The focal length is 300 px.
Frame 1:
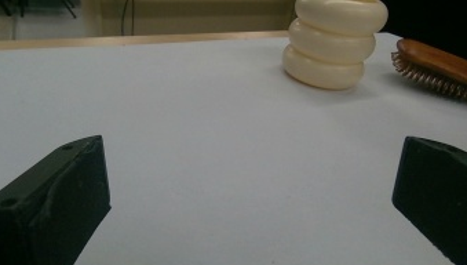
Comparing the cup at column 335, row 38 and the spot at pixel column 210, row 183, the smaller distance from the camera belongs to the spot at pixel column 210, row 183.
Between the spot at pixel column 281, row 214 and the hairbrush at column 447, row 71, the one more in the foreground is the spot at pixel column 281, row 214.
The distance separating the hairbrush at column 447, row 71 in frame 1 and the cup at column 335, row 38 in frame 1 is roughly 16.4 cm.
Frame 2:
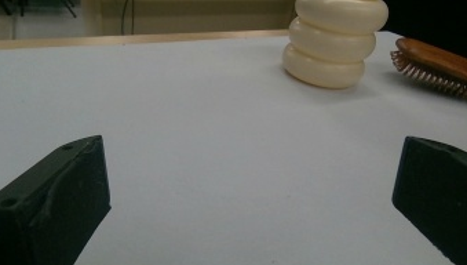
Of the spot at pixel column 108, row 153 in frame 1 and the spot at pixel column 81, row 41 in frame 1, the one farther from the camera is the spot at pixel column 81, row 41 in frame 1.
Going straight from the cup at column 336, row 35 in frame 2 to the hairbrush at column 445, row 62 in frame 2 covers 16.7 cm.
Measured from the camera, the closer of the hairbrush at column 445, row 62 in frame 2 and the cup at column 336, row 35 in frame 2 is the cup.
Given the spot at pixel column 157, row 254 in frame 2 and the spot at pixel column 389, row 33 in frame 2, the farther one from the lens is the spot at pixel column 389, row 33 in frame 2.
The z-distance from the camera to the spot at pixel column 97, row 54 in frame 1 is 36.9 cm.
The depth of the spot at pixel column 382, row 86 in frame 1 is 41.8 cm.
